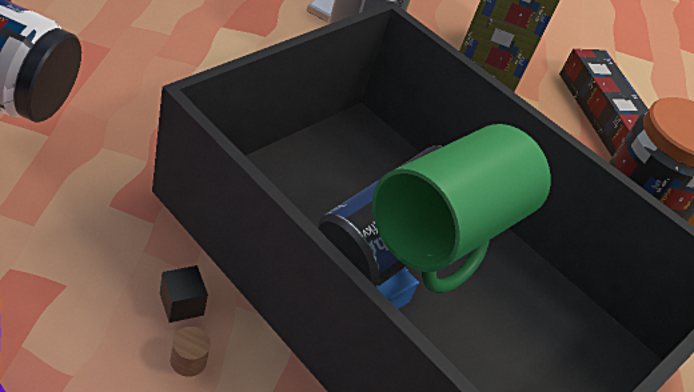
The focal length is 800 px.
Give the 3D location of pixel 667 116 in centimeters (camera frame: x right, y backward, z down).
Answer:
(25.6, -66.6, -6.5)

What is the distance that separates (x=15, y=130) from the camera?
0.691 m

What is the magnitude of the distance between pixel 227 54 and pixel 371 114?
0.545 ft

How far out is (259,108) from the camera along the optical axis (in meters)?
0.697

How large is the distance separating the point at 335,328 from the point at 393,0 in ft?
1.133

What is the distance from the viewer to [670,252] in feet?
2.107

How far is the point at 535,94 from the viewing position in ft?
2.989

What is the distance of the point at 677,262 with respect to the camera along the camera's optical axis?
641mm

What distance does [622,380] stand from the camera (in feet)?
2.182

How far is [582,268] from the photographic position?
70.9cm

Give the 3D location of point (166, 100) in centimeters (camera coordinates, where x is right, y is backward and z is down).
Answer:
(-13.9, -60.1, -7.3)

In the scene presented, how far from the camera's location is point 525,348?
2.174ft

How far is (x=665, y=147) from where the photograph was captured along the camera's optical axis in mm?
652

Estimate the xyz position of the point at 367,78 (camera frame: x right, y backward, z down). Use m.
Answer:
(0.020, -0.800, -0.119)
